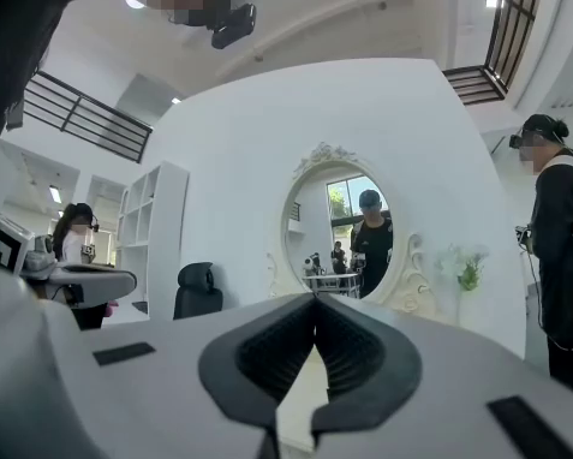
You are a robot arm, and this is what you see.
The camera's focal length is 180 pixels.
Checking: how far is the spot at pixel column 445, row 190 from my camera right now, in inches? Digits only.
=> 19.1
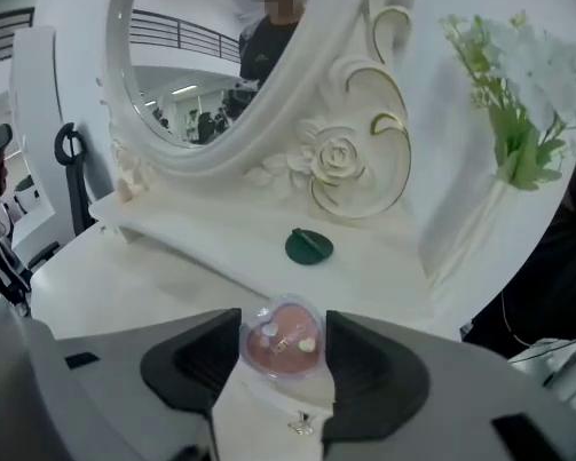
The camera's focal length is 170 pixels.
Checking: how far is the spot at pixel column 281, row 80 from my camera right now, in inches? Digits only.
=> 6.2
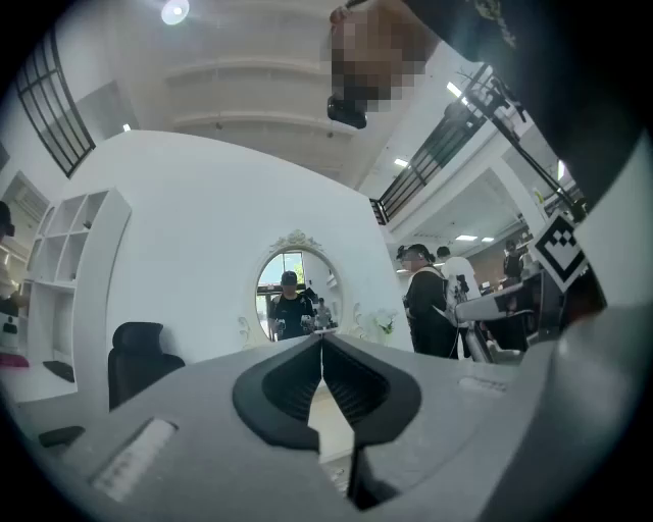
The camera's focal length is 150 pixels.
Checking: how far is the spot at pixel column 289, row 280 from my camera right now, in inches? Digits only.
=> 32.8
